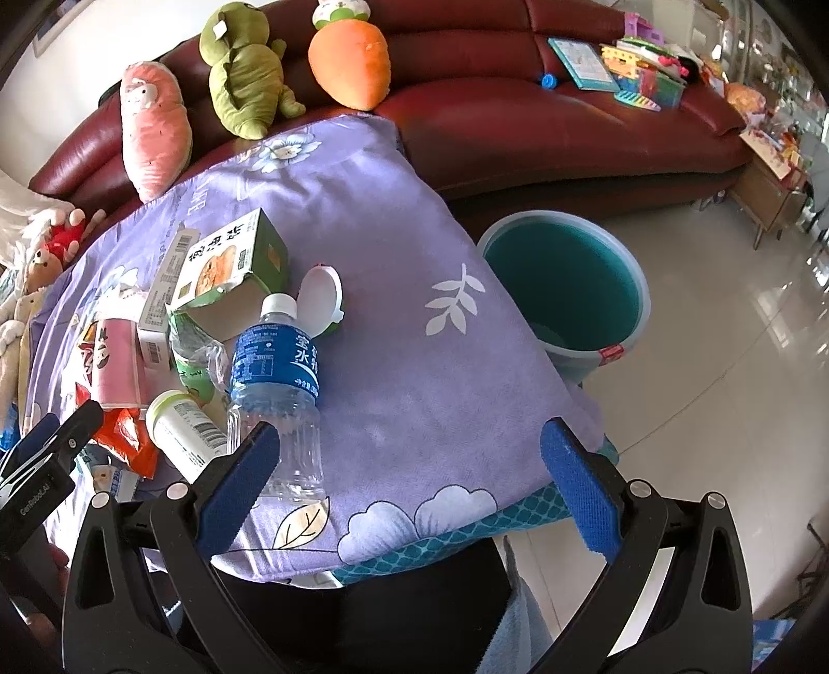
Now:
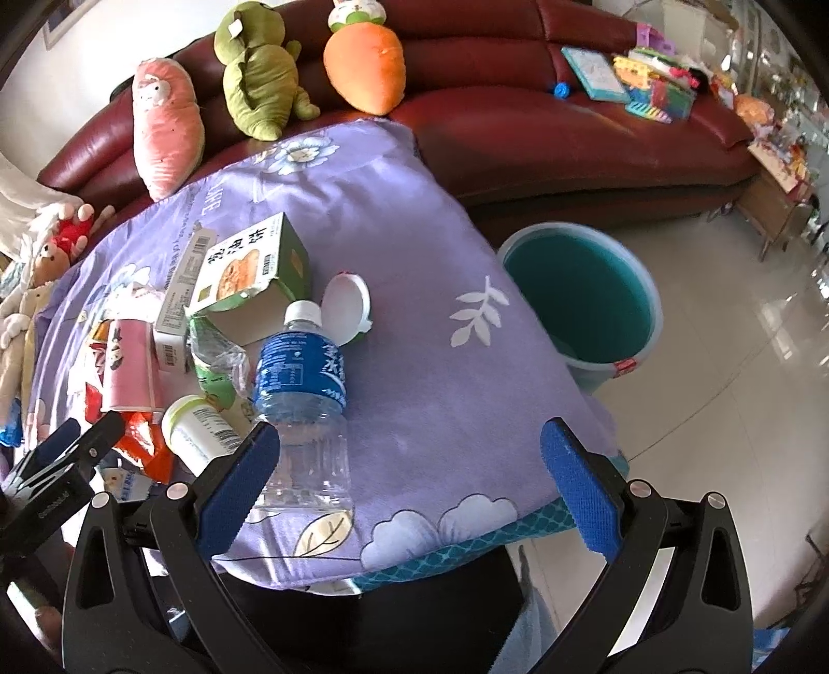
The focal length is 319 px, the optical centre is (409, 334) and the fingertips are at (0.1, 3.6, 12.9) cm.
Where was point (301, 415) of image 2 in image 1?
[278, 406]
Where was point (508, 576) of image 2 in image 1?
[496, 566]
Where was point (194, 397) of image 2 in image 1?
[175, 392]
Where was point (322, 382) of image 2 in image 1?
[293, 372]
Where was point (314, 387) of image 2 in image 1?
[285, 377]
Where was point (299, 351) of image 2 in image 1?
[271, 342]
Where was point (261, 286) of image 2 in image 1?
[237, 280]
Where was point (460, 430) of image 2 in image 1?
[436, 420]
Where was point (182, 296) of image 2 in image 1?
[164, 294]
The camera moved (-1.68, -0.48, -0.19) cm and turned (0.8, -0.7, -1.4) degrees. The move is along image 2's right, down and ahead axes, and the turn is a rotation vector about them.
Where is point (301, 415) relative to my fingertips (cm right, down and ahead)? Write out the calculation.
Same point in image 1: (278, 406)
Lens distortion: too large to triangulate
Estimated depth ~ 18.0 cm
Right of the camera ~ -6.5 cm
Down from the camera ~ 4.9 cm
Offset = (right, down, depth) - fingertips = (-6.5, 4.9, 18.0) - (0.1, 3.6, 12.9) = (-6.6, 1.3, 5.1) cm
Between the fingers? no
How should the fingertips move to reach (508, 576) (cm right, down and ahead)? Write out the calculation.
Same point in image 1: (496, 566)
Lens distortion: too large to triangulate
Estimated depth ~ 22.9 cm
Right of the camera ~ 9.4 cm
Down from the camera ~ 23.2 cm
Offset = (right, down, depth) - fingertips = (9.4, 23.2, 22.9) - (0.1, 3.6, 12.9) = (9.3, 19.6, 10.0) cm
Between the fingers? no
